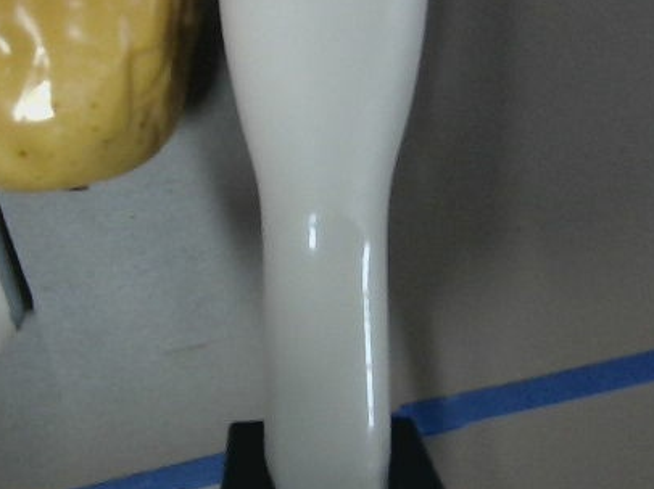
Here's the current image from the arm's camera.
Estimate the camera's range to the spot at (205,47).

The camera is 18.4 centimetres from the spot at (205,47).

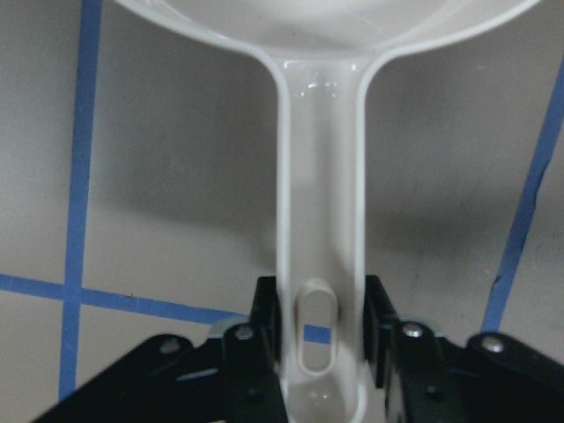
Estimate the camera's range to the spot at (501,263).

The camera is 22.7 centimetres from the spot at (501,263).

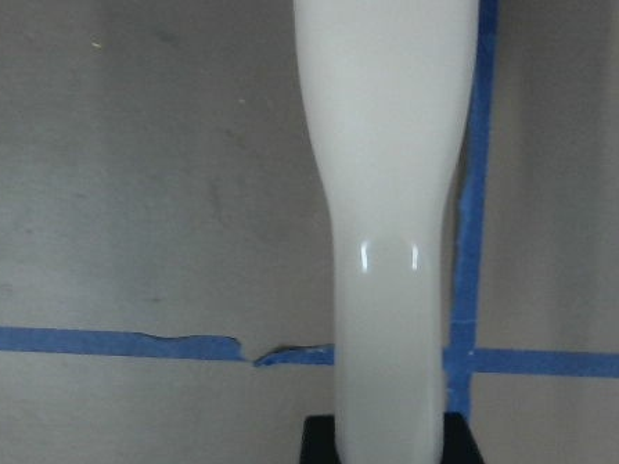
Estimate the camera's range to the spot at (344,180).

The camera is 13.3 centimetres from the spot at (344,180).

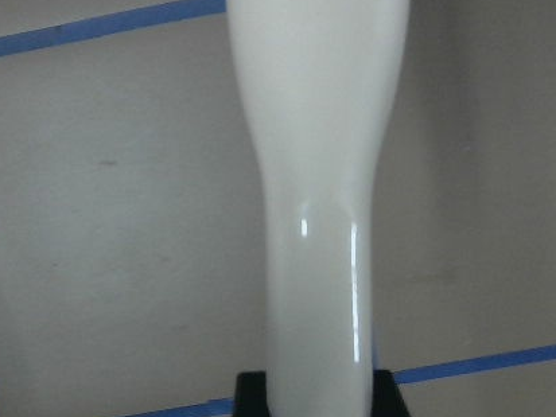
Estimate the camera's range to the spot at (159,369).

The camera is 38.9 centimetres from the spot at (159,369).

